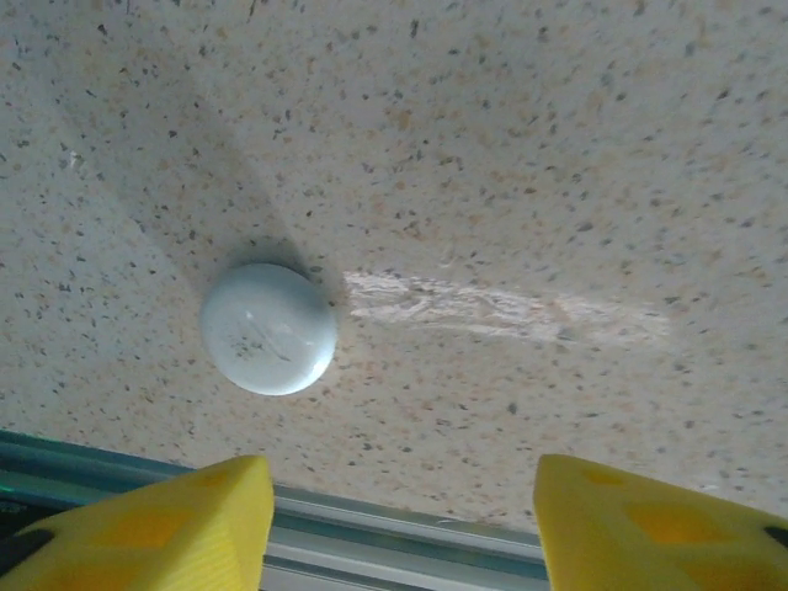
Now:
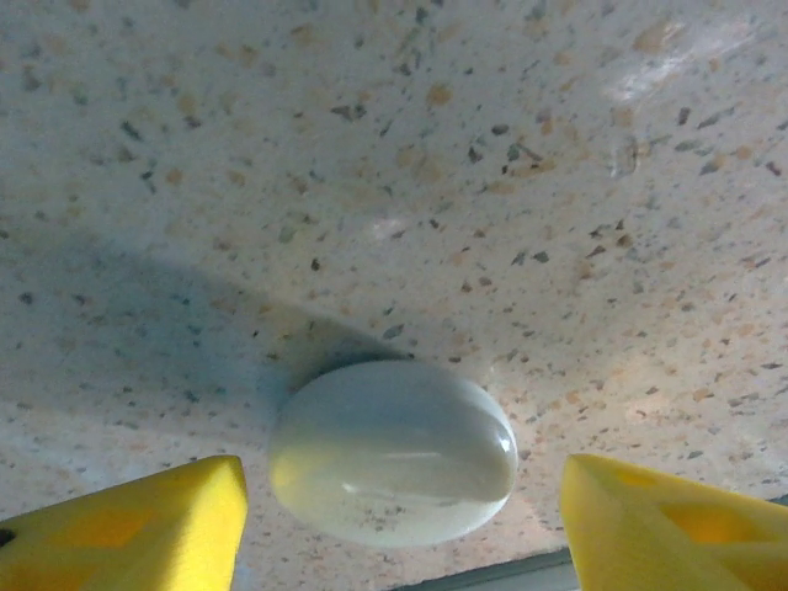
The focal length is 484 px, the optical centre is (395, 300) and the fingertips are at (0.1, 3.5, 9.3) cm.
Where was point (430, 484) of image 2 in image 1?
[284, 340]
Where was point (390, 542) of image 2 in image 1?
[234, 373]
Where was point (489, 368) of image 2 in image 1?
[342, 319]
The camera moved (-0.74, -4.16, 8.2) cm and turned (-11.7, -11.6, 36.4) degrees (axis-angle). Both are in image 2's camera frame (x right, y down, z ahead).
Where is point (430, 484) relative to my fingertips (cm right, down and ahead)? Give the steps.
Same point in image 1: (284, 340)
Lens distortion: small
With the camera's turn undone = (284, 340) rotated by (11.7, 11.6, -36.4) degrees = (392, 274)
Shift in y = 274 − 484 = -210 px
Pixels from centre = 274 − 300 = -26 px
Depth = (focal length × move down − pixels from centre × move ahead) / shift = (484 × (-4.16) − (-26) × 8.2) / (-210) = (-2013.44 − (-213.2)) / (-210) = -1800.24 / (-210) = 8.6 cm
Right of the camera = (x − centre x) × depth / focal length = (430 − 395) × 8.6 / 484 = 0.6 cm
Down from the camera = (y − centre y) × depth / focal length = (484 − 300) × 8.6 / 484 = 3.3 cm
From the fingertips = (right, down, depth) − fingertips = (0.6, 3.3, 8.6) − (0.1, 3.5, 9.3) = (0.5, -0.2, -0.7) cm
Between the fingers? yes
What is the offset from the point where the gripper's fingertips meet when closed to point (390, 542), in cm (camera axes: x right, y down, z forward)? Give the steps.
Same point in image 1: (234, 373)
Lens distortion: small
With the camera's turn undone = (234, 373) rotated by (11.7, 11.6, -36.4) degrees = (374, 326)
Shift in y = 326 − 542 = -216 px
Pixels from centre = 326 − 300 = 26 px
Depth = (focal length × move down − pixels from centre × move ahead) / shift = (484 × (-4.16) − 26 × 8.2) / (-216) = (-2013.44 − 213.2) / (-216) = -2226.64 / (-216) = 10.3 cm
Right of the camera = (x − centre x) × depth / focal length = (390 − 395) × 10.3 / 484 = -0.1 cm
Down from the camera = (y − centre y) × depth / focal length = (542 − 300) × 10.3 / 484 = 5.2 cm
From the fingertips = (right, down, depth) − fingertips = (-0.1, 5.2, 10.3) − (0.1, 3.5, 9.3) = (-0.2, 1.7, 1.0) cm
Between the fingers? no
